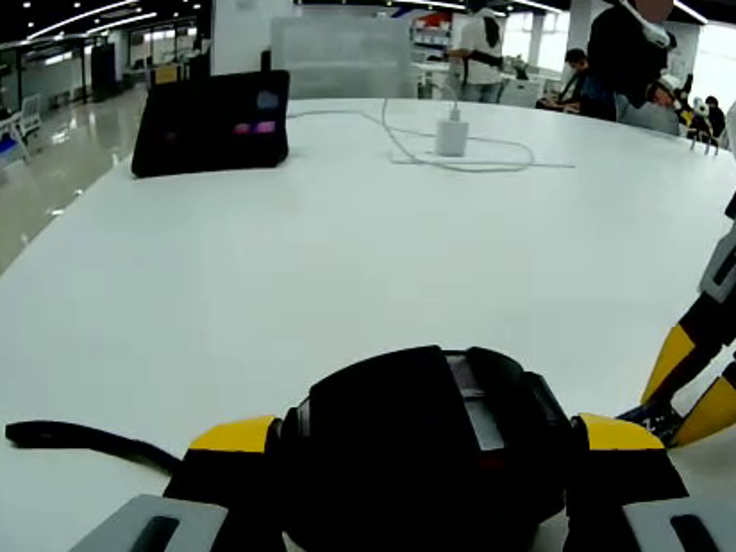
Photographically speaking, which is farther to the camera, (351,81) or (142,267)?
(351,81)

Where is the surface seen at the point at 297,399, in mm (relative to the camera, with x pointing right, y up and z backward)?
(-37, -62, -184)

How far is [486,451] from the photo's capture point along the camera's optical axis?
0.251ft

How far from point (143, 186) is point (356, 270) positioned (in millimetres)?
351

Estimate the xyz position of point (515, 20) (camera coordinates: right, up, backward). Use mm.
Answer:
(2219, 4147, -4765)

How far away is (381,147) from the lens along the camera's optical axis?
0.568 meters

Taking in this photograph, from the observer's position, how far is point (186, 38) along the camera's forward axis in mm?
4214

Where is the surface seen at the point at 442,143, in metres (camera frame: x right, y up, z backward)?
(0.104, 0.192, -0.519)

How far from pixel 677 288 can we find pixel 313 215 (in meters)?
0.348

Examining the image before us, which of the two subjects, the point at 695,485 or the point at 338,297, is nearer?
the point at 695,485

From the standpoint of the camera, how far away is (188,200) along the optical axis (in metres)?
0.393

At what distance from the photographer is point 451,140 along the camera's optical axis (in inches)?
20.14

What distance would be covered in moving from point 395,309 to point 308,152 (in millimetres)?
378

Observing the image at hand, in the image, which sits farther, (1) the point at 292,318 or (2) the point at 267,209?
(2) the point at 267,209

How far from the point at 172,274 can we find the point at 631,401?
1.071 feet

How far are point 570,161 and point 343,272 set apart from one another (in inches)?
20.00

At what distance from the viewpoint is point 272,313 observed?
9.43 inches

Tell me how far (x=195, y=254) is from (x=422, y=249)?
192 millimetres

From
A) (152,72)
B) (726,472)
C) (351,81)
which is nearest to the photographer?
(726,472)

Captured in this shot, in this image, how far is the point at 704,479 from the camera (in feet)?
0.369

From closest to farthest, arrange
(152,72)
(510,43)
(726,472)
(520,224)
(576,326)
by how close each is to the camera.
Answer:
(726,472), (576,326), (520,224), (152,72), (510,43)

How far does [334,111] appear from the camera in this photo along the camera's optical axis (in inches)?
33.32

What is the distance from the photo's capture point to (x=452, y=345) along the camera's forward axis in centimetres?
21.6
